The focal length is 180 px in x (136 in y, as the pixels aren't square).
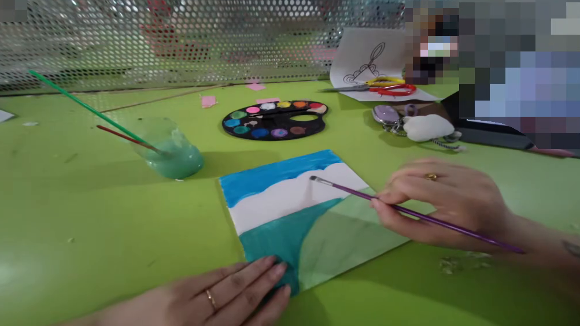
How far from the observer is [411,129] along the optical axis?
12.35 inches

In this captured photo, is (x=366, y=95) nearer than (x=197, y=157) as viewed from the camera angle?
No

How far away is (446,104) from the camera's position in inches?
16.48

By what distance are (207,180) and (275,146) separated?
0.413 feet

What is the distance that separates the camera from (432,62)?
1.556 ft

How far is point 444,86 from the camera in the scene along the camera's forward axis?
465 millimetres

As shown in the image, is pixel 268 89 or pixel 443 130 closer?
pixel 443 130

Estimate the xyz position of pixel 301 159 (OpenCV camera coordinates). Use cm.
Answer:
(1.6, -0.6, 27.7)

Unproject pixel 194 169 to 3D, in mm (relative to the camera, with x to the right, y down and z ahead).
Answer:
(-138, 12, 248)

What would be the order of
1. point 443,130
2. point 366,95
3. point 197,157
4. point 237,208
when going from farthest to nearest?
point 366,95, point 443,130, point 197,157, point 237,208

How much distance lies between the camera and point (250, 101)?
39.8 cm

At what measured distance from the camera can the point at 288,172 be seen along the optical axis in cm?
25.5

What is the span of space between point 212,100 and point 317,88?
0.25 metres

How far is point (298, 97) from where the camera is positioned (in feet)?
1.39

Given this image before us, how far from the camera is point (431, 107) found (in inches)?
16.57

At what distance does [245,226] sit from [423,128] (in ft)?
1.08

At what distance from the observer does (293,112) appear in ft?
1.21

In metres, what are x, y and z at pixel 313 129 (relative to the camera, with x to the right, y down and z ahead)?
(0.041, -0.079, 0.332)

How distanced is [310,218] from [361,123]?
0.27 meters

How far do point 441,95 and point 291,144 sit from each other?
1.331 ft

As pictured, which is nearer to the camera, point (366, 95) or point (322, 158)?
point (322, 158)

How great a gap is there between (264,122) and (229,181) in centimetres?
17.2

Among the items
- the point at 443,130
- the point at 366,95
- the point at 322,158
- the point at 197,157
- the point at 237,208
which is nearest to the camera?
the point at 237,208
